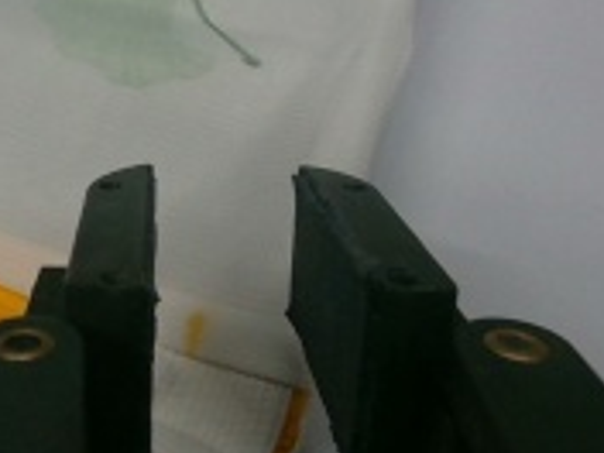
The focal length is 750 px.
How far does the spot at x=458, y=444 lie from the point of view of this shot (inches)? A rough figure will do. From the look of it, the spot at x=458, y=444 is 3 inches from the camera.
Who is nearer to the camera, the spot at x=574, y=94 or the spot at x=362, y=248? Out of the spot at x=574, y=94 and the spot at x=362, y=248, closest to the camera is the spot at x=362, y=248.
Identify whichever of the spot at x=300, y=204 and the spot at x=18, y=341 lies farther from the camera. Between the spot at x=300, y=204 and the spot at x=18, y=341, the greater distance from the camera belongs to the spot at x=300, y=204.
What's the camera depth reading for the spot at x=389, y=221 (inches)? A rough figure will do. The range from the camera to the spot at x=389, y=221 is 3 inches.
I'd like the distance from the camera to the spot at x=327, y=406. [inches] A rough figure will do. From the look of it, the spot at x=327, y=406 is 3 inches from the camera.
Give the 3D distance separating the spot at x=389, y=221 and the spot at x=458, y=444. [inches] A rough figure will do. The spot at x=389, y=221 and the spot at x=458, y=444 are 1 inch apart.
